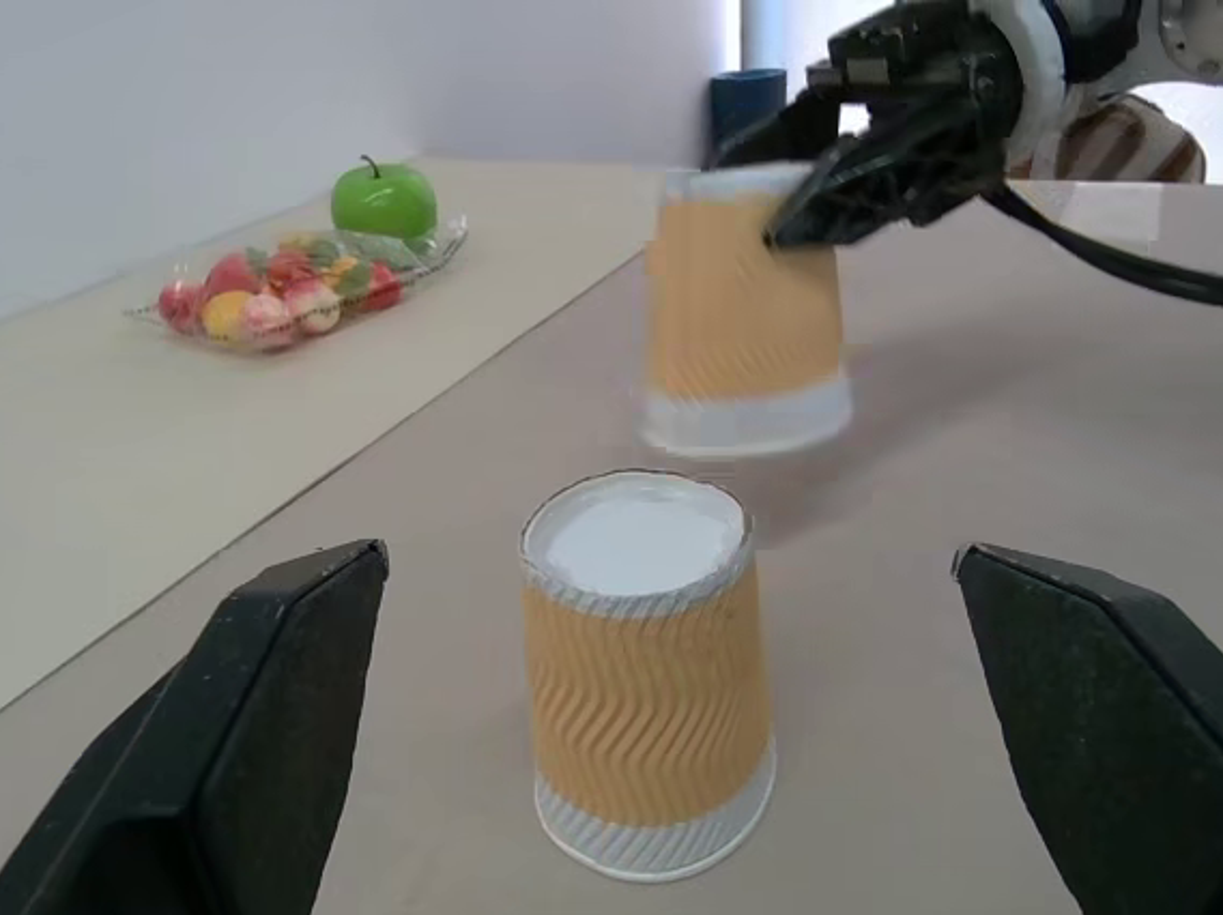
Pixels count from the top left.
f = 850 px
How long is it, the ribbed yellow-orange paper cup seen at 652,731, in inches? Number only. 4.1
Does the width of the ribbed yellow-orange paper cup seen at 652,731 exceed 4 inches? no
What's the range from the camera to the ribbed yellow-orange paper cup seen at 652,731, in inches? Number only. 7.6
